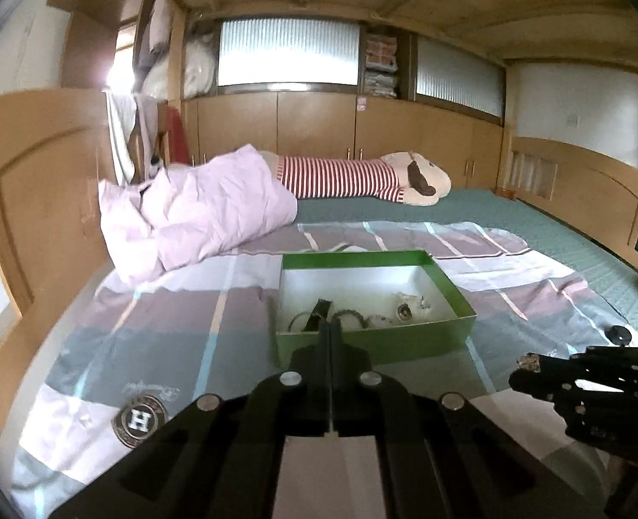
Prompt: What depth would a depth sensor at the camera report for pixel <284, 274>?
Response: The depth is 18.2 inches.

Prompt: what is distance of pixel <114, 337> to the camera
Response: I'd say 13.3 inches.

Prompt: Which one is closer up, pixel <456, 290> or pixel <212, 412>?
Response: It looks like pixel <212, 412> is nearer.

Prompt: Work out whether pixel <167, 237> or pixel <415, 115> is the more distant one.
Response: I think pixel <415, 115>.

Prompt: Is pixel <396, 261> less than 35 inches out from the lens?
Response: yes

